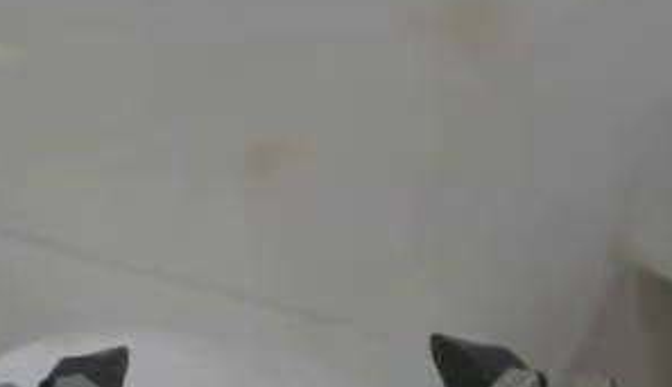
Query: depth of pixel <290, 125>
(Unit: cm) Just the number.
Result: 73
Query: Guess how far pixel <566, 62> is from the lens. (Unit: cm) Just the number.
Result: 76
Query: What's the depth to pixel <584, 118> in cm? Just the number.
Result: 77
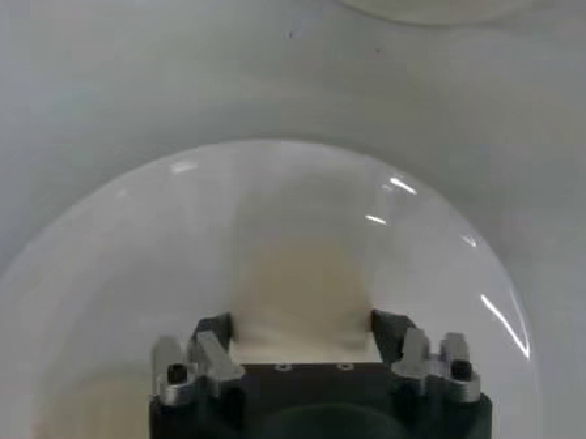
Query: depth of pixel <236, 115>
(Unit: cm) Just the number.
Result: 24
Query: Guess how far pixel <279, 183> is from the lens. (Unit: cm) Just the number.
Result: 22
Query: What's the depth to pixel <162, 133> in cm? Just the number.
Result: 23
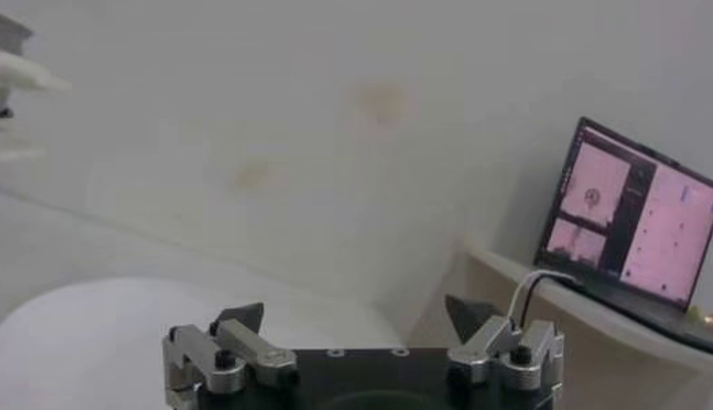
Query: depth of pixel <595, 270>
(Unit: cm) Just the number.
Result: 77
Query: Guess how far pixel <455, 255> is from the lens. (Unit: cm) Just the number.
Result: 80
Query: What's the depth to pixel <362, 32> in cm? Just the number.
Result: 70
